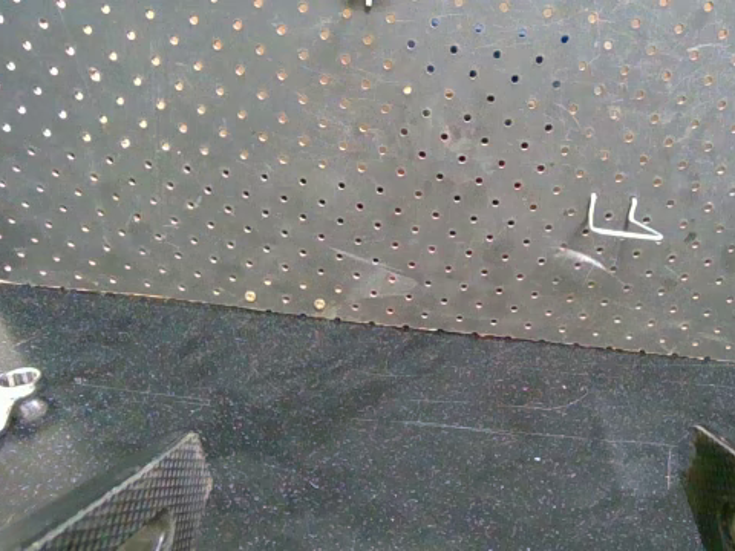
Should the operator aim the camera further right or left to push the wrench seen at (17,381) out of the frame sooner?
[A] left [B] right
B

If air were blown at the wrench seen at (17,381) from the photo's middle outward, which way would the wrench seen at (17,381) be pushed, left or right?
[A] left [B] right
A

